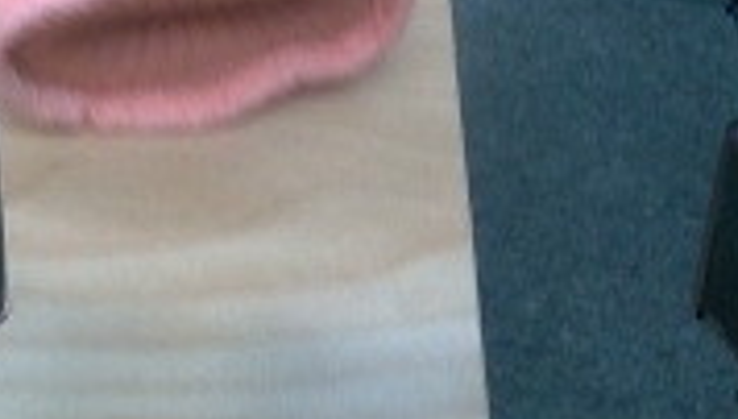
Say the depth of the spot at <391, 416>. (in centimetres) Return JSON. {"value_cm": 18.0}
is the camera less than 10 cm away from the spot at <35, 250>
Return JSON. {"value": false}
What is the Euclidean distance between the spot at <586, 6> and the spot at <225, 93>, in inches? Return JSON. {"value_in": 42.5}
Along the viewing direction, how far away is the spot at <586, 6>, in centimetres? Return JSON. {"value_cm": 121.2}
